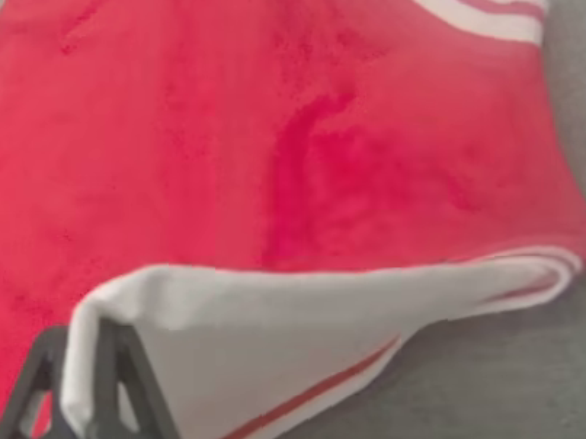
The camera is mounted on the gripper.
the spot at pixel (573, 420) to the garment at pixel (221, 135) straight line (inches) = 5.2
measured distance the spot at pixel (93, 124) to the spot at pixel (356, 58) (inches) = 5.2
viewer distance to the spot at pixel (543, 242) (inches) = 7.1
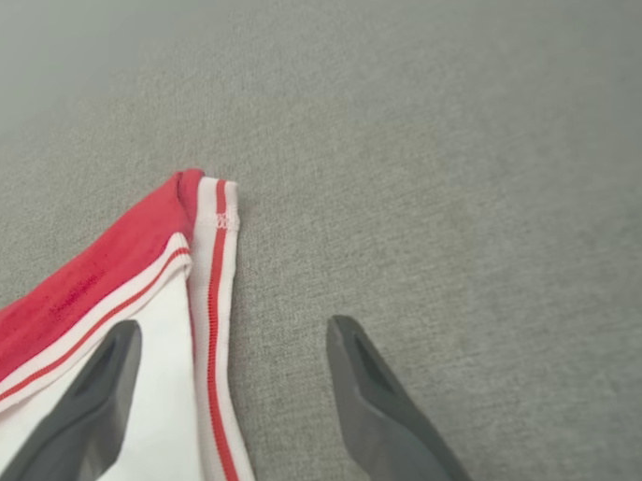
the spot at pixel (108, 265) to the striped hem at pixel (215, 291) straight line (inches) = 1.8
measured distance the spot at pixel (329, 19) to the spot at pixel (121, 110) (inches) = 4.9
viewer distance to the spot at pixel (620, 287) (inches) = 4.3
